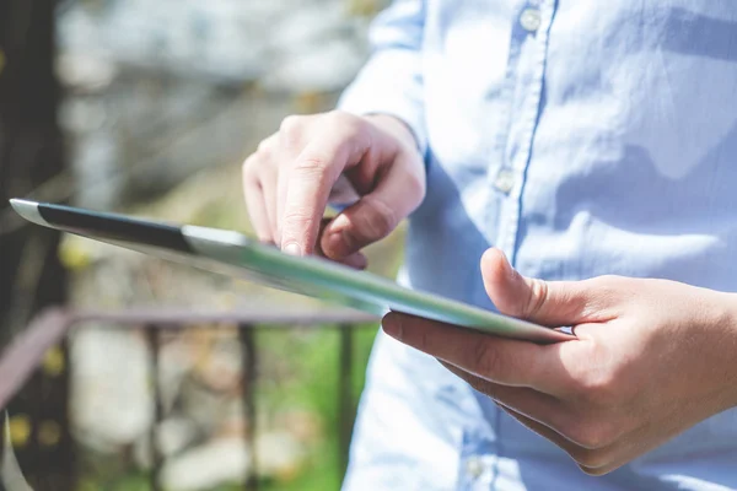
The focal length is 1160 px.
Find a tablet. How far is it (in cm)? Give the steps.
Pixel: (275, 268)
Endpoints: (15, 204), (570, 336)
Size in the image = √((570 − 15)² + (336 − 204)²) = 570 px
Actual size ≈ 23.0 cm
Depth = focal length × actual size ÷ size in the image = 1160 × 23.0 ÷ 570 = 46.8 cm
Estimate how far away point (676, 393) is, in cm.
59.8
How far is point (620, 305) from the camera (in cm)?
58.8
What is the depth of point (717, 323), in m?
0.598
